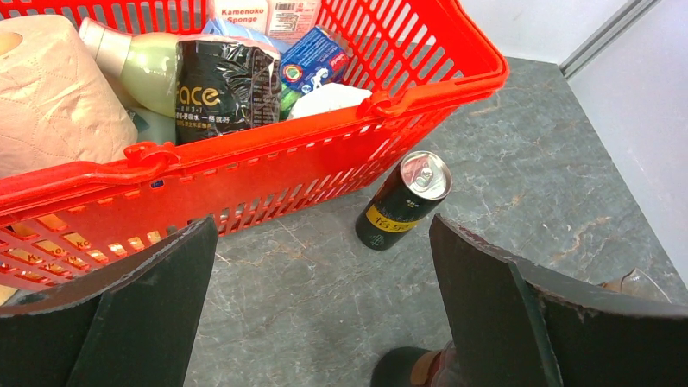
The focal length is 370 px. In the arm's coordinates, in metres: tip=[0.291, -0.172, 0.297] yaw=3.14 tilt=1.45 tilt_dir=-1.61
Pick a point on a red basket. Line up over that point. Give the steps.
Red basket: pixel (302, 158)
Spot straight below the gripper: (250, 343)
Error right in the image: about 0.012 m
Error up in the image: about 0.111 m
Image right, in the arm's axes = (cos(yaw), sin(yaw)) = (cos(3.14), sin(3.14)) = (-1.000, 0.002)
Image up, in the arm's axes = (-sin(yaw), cos(yaw)) = (-0.002, -1.000)
Move = error right * image right + error up * image up = 0.012 * (-1.000, 0.002) + 0.111 * (-0.002, -1.000) = (-0.012, -0.111) m
New position = tip + move = (0.291, -0.172) + (-0.012, -0.111) = (0.279, -0.283) m
Length of the move = sqrt((-0.012)^2 + (-0.111)^2) = 0.112 m
Lined up before moving (within 0.02 m)? 0.112 >= 0.02, so no
